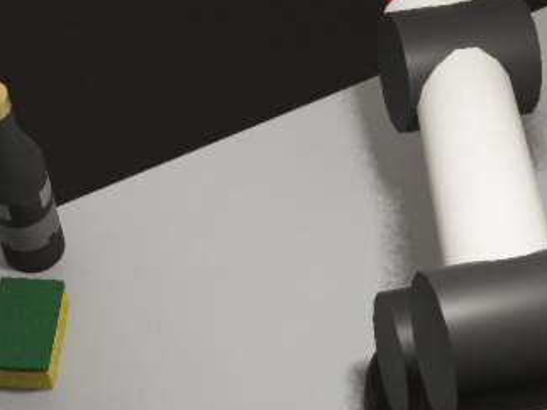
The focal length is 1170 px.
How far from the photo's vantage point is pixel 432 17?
1.01 m

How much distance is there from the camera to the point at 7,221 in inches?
41.85

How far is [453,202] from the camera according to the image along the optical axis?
875 mm

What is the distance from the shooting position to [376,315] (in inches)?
38.83

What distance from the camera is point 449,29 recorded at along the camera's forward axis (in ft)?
3.28

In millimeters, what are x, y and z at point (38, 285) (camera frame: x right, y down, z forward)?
(-216, 74, 1081)

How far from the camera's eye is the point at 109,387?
1068mm

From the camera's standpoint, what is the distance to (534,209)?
858 mm

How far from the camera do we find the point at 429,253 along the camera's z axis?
1152 mm

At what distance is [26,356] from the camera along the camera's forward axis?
104.0 cm

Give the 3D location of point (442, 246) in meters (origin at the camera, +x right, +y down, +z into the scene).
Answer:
(0.126, 0.031, 0.869)
